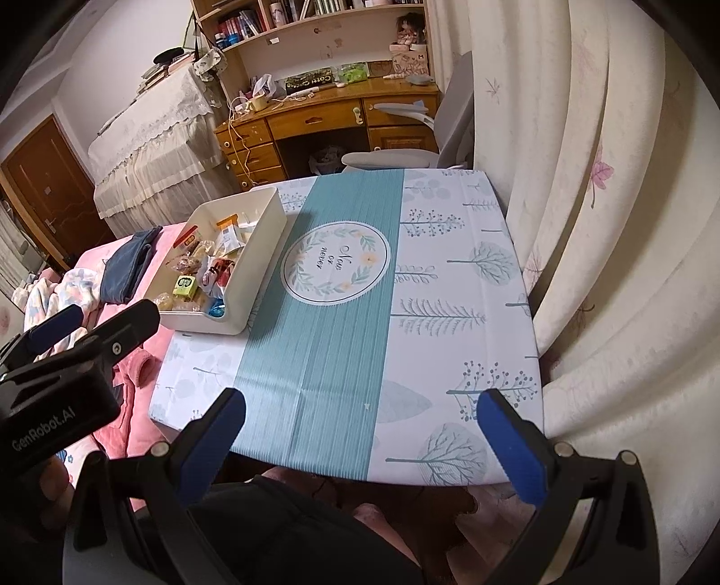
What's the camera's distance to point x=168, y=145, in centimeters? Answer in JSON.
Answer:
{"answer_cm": 112.0}
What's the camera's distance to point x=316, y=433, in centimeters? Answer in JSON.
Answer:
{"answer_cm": 33.8}
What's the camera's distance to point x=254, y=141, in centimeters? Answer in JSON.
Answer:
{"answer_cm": 120.2}
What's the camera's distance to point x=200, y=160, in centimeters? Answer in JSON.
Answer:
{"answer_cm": 122.5}
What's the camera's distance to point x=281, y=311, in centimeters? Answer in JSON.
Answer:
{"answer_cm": 45.3}
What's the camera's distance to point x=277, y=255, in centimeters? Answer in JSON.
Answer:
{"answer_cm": 53.0}
